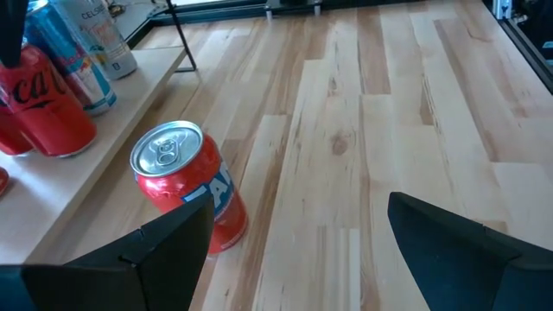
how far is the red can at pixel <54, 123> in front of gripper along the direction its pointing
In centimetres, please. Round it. 20 cm ahead.
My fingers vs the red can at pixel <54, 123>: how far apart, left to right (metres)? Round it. From here, 0.26 m left.
